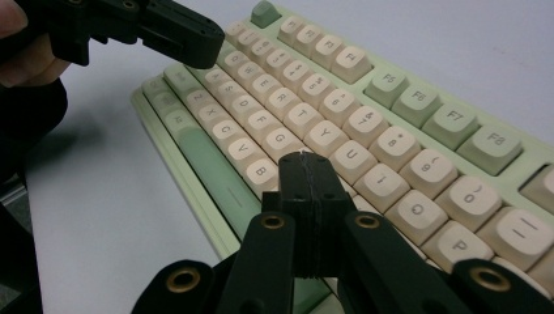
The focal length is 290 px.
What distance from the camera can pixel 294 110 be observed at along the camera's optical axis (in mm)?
160

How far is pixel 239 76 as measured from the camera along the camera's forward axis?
0.190 m

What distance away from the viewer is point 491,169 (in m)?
0.120

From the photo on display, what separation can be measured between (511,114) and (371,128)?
0.099 meters

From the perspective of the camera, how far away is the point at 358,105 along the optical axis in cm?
15.0

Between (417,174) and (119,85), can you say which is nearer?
(417,174)

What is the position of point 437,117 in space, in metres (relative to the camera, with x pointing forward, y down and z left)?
(0.132, -0.018, -0.075)

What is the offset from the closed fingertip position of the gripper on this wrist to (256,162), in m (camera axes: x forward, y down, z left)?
(0.034, -0.003, 0.019)

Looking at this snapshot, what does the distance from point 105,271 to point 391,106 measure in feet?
0.597

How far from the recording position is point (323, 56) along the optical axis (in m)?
0.177

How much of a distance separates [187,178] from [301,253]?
0.100m

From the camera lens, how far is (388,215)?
0.395ft

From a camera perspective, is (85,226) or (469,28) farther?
(469,28)

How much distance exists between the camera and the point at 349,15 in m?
0.262

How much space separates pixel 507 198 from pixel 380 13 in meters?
0.202

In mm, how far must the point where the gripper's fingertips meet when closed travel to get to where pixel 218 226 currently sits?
51

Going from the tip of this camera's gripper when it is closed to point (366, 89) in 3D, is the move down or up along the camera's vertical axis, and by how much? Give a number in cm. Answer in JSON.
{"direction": "up", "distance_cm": 4.4}

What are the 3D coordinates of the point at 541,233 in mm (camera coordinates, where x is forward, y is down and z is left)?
(99, 27, -93)

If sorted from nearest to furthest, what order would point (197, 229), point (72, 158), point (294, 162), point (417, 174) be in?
point (294, 162), point (417, 174), point (197, 229), point (72, 158)

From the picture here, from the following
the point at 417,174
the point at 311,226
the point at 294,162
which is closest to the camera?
the point at 311,226

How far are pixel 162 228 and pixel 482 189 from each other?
16.2cm

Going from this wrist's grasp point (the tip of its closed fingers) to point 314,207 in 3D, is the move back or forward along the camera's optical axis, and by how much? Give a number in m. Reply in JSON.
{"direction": "back", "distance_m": 0.038}

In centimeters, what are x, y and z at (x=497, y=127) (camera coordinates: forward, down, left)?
(12.1, -1.3, -9.5)

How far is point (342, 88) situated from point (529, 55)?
0.457 ft

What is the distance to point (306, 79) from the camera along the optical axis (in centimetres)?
17.1

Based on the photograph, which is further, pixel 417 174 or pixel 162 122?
pixel 162 122

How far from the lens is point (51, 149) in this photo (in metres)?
0.228
